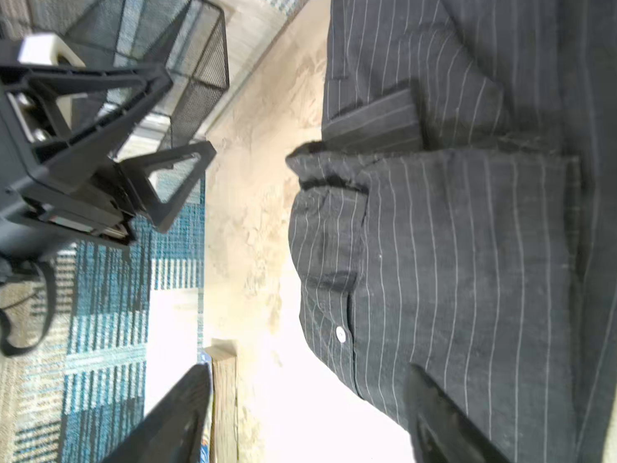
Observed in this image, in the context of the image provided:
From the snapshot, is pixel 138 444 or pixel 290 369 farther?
pixel 290 369

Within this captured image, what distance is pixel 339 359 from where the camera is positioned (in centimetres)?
25.6

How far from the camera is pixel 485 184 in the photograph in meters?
0.161

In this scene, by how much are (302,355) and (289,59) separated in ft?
1.254

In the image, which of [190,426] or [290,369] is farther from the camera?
[290,369]

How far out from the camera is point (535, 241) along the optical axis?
15.3 centimetres

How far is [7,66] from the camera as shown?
0.131m

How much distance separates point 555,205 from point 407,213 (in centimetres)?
7.5

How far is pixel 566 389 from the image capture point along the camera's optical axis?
0.481 ft

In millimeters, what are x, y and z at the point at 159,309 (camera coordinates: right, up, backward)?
(-355, -173, -671)

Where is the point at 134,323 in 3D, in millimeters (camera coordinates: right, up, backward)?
(-394, -194, -635)

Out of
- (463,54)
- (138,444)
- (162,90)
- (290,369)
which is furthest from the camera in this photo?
(290,369)

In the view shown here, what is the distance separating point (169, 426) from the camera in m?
0.069

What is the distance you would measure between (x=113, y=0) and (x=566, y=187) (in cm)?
53.7

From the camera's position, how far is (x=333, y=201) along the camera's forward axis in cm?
22.7

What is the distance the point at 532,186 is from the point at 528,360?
0.088 m

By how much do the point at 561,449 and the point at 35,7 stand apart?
670 millimetres

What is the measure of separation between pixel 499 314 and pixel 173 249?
707 mm

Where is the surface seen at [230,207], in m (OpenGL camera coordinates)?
(-0.155, 0.046, -0.553)

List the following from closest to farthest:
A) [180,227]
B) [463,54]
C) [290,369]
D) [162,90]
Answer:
1. [162,90]
2. [463,54]
3. [290,369]
4. [180,227]

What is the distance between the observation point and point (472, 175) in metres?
0.164

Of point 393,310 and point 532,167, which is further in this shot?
point 393,310

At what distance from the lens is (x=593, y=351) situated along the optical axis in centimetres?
14.8
